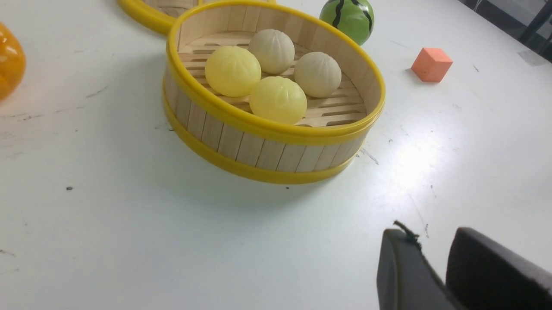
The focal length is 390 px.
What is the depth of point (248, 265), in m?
0.295
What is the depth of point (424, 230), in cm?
37.6
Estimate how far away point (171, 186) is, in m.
0.324
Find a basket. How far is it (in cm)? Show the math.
Location: (273, 152)
Opposite edges: (167, 59), (371, 127)
Apparent span = sqrt((371 - 167)^2 + (127 - 59)^2) = 215 px
True span ≈ 19.4 cm
Distance from the camera = focal length * true span / apparent span = 390 * 19.4 / 215 = 35.2 cm
